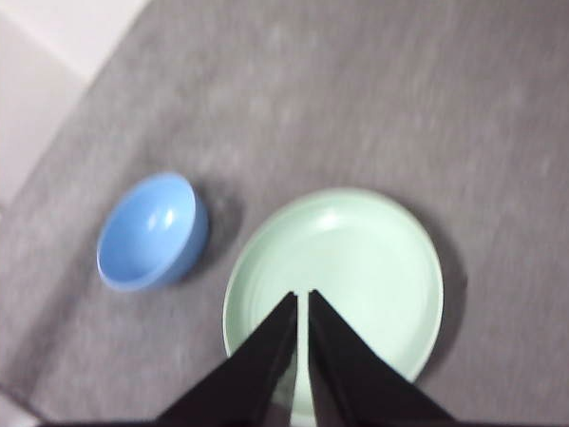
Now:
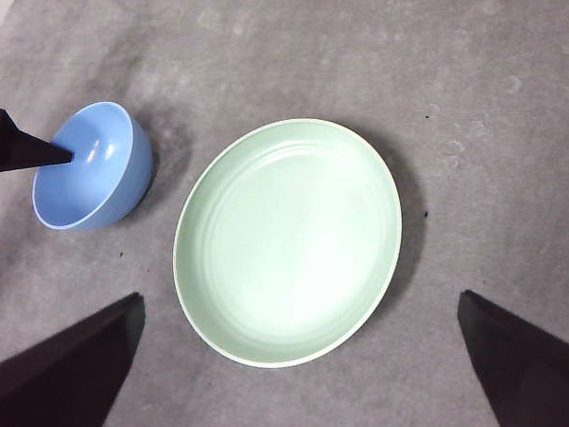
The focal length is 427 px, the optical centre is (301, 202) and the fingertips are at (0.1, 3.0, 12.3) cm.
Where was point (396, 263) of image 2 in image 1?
[439, 325]
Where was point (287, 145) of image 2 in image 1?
[330, 217]
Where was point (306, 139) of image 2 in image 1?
[348, 211]
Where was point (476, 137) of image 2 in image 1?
[510, 212]
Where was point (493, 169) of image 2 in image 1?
[528, 242]
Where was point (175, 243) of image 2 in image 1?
[224, 305]
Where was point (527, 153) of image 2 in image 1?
[560, 228]
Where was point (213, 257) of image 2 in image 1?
[259, 318]
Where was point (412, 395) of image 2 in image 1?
out of view
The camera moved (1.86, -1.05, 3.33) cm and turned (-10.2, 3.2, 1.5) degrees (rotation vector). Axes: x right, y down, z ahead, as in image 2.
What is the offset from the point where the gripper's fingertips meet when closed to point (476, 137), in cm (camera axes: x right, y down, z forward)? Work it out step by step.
In image 1: (510, 212)
Lens distortion: small
Corrected for the turn = (510, 212) rotated by (10.2, -3.2, -1.5) degrees = (483, 131)
Disparity in x = 483 - 476 = 7 px, too small to triangulate
Depth by eye: about 32.3 cm
Right of the camera = (x - centre x) * depth / focal length = (476 - 301) * 32.3 / 427 = 13.2 cm
Down from the camera = (y - centre y) * depth / focal length = (137 - 202) * 32.3 / 427 = -4.9 cm
From the fingertips = (right, down, depth) - fingertips = (13.2, -4.9, 32.3) - (0.1, 3.0, 12.3) = (13.1, -7.9, 20.0) cm
Would closing now pinch that exact spot? no
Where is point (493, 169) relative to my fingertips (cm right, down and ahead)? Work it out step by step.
In image 1: (528, 242)
Lens distortion: small
Corrected for the turn = (528, 242) rotated by (10.2, -3.2, -1.5) degrees = (498, 160)
Disparity in y = 160 - 169 = -9 px, too small to triangulate
Depth by eye: about 30.9 cm
Right of the camera = (x - centre x) * depth / focal length = (493 - 301) * 30.9 / 427 = 13.9 cm
Down from the camera = (y - centre y) * depth / focal length = (169 - 202) * 30.9 / 427 = -2.4 cm
From the fingertips = (right, down, depth) - fingertips = (13.9, -2.4, 30.9) - (0.1, 3.0, 12.3) = (13.8, -5.4, 18.6) cm
Would closing now pinch that exact spot? no
